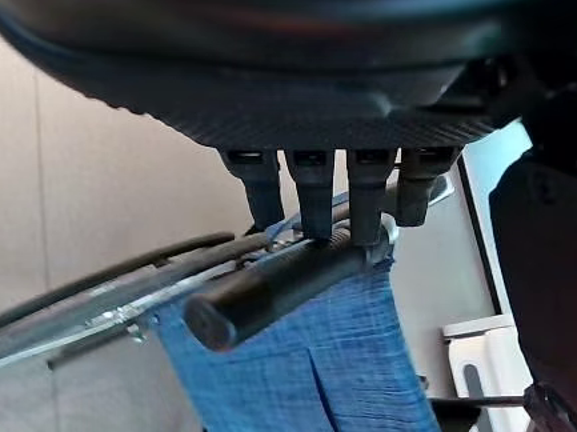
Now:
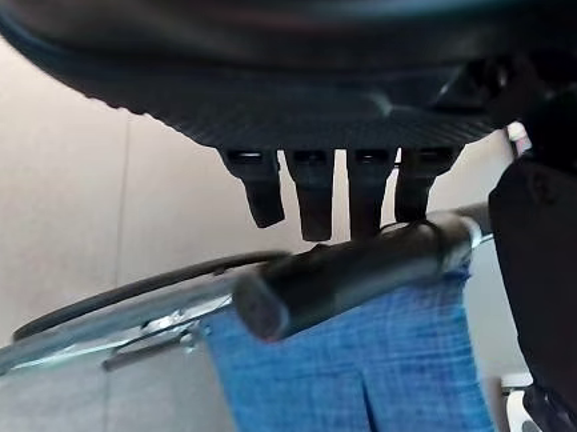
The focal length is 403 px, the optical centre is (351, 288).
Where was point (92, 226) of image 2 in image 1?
[12, 218]
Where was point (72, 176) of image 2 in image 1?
out of view
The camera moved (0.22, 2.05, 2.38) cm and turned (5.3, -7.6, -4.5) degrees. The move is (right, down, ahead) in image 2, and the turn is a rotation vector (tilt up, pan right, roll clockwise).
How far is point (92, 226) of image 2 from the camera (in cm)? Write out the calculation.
In image 1: (12, 218)
Lens distortion: small
Corrected for the turn = (12, 218) rotated by (-5.3, 7.6, 4.5) degrees = (102, 239)
Shift in y = 239 - 226 = 13 px
Pixels from centre = 239 - 288 = -49 px
Depth = (focal length * move down - pixels from centre * move ahead) / shift = (403 * 2.05 - (-49) * 2.38) / 13 = (826.15 - (-116.62)) / 13 = 942.77 / 13 = 72.5 cm
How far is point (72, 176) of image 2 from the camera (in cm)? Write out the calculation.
In image 1: out of view, so can't triangulate
Estimated depth ~ 72.9 cm
